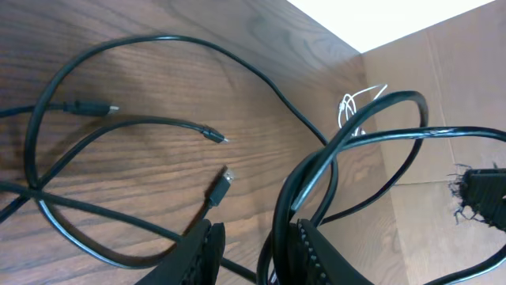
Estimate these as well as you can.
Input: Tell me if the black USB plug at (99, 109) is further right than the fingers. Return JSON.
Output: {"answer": false}
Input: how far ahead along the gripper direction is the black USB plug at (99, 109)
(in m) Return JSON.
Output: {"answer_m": 0.103}
